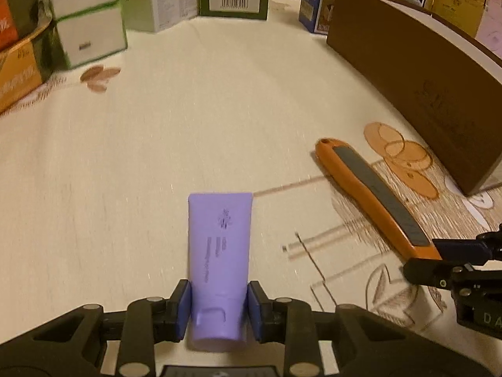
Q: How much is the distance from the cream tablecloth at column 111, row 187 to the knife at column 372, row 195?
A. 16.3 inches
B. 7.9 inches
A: B
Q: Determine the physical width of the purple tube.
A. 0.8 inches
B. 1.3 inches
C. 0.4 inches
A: B
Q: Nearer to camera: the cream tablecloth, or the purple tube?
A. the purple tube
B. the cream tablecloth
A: A
